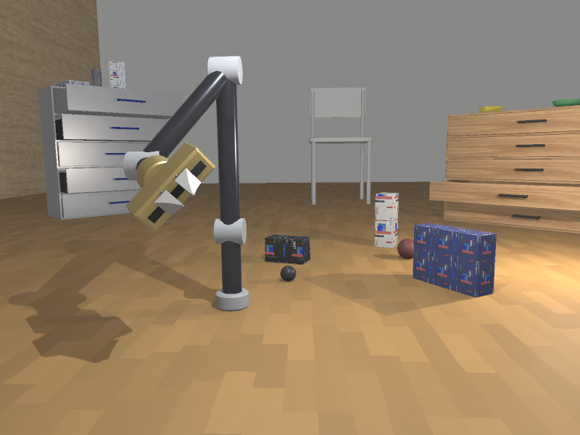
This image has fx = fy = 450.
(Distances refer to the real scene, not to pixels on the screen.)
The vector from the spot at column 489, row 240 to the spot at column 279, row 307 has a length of 51.9 centimetres.
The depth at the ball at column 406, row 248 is 143.9 centimetres.
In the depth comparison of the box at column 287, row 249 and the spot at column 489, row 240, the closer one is the spot at column 489, row 240.
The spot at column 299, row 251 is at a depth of 140.5 centimetres.
